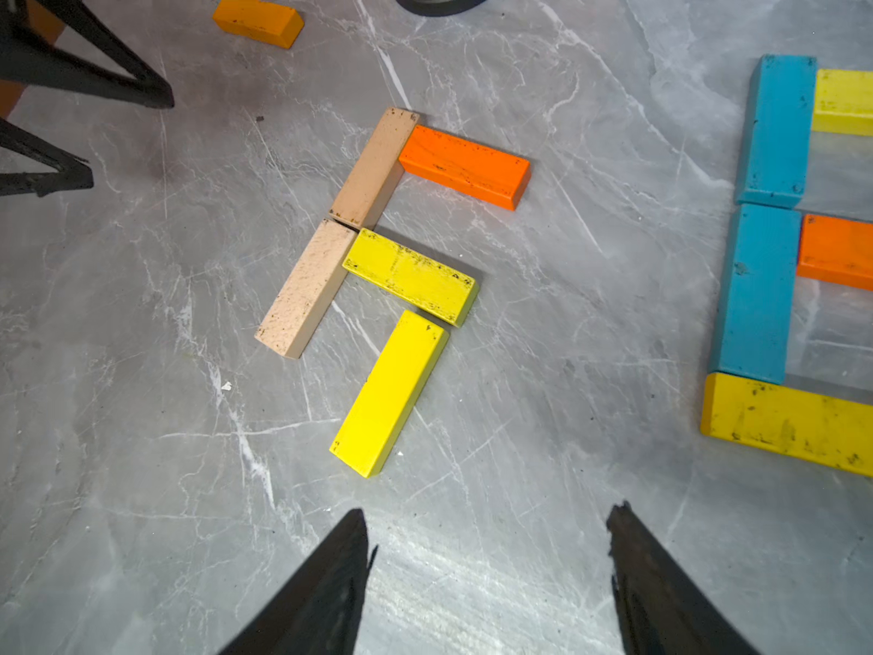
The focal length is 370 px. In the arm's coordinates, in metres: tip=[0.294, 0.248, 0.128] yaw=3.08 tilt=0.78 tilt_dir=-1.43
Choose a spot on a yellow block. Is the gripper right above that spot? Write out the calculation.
Yellow block: at (866, 440)
Where the gripper would land: (532, 481)
Offset right in the picture ≈ 0.154 m
Offset up in the picture ≈ 0.022 m
Picture right, in the arm's axes = (cos(yaw), sin(yaw)) = (cos(3.08), sin(3.08)) = (-0.998, 0.062)
Picture up, in the arm's axes = (-sin(yaw), cos(yaw)) = (-0.062, -0.998)
Move = offset right × picture right + offset up × picture up = 0.154 × (-0.998, 0.062) + 0.022 × (-0.062, -0.998) = (-0.155, -0.012) m
New position = tip + move = (0.294, 0.248) + (-0.155, -0.012) = (0.139, 0.236) m
Distance to move = √((-0.155)² + (-0.012)²) = 0.155 m
Lined up (within 0.02 m)? 0.155 ≥ 0.02, so no
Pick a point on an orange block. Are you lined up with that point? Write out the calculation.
Orange block: at (480, 171)
Where the gripper would land: (532, 481)
Offset right in the picture ≈ -0.028 m
Offset up in the picture ≈ 0.180 m
Picture right, in the arm's axes = (cos(yaw), sin(yaw)) = (cos(3.08), sin(3.08)) = (-0.998, 0.062)
Picture up, in the arm's axes = (-sin(yaw), cos(yaw)) = (-0.062, -0.998)
Move = offset right × picture right + offset up × picture up = -0.028 × (-0.998, 0.062) + 0.180 × (-0.062, -0.998) = (0.017, -0.181) m
New position = tip + move = (0.294, 0.248) + (0.017, -0.181) = (0.311, 0.067) m
Distance to move = √(0.017² + (-0.181)²) = 0.182 m
Lined up (within 0.02 m)? 0.182 ≥ 0.02, so no
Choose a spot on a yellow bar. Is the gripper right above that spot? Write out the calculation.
Yellow bar: at (368, 433)
Where the gripper would land: (532, 481)
Offset right in the picture ≈ -0.095 m
Offset up in the picture ≈ 0.024 m
Picture right, in the arm's axes = (cos(yaw), sin(yaw)) = (cos(3.08), sin(3.08)) = (-0.998, 0.062)
Picture up, in the arm's axes = (-sin(yaw), cos(yaw)) = (-0.062, -0.998)
Move = offset right × picture right + offset up × picture up = -0.095 × (-0.998, 0.062) + 0.024 × (-0.062, -0.998) = (0.093, -0.030) m
New position = tip + move = (0.294, 0.248) + (0.093, -0.030) = (0.387, 0.218) m
Distance to move = √(0.093² + (-0.030)²) = 0.098 m
Lined up (within 0.02 m)? 0.098 ≥ 0.02, so no
